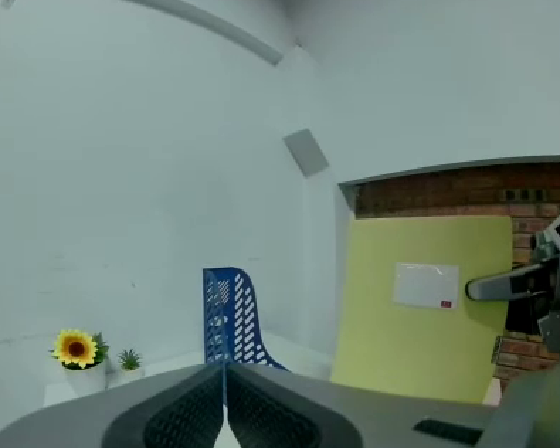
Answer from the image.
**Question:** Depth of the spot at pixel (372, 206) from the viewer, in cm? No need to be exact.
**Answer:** 111 cm

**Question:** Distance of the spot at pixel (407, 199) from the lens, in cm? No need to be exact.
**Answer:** 100 cm

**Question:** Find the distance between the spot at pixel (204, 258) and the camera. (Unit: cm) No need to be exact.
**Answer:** 66 cm

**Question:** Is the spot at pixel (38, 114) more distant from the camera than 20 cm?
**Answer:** yes

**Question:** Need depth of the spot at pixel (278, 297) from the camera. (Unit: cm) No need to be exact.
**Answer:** 91 cm

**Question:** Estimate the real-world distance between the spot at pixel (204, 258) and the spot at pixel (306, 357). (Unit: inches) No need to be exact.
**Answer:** 18 in

